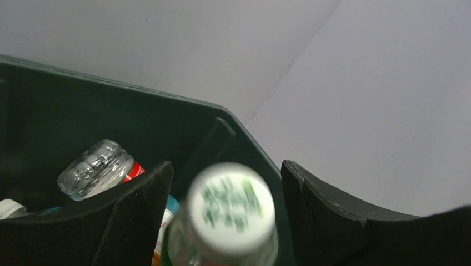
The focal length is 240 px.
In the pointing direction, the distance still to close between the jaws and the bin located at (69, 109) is 88 millimeters.
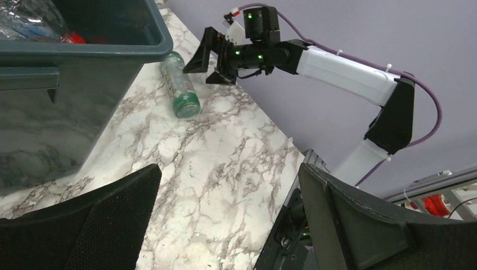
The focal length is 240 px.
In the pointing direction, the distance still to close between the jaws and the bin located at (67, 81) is 78 millimeters.
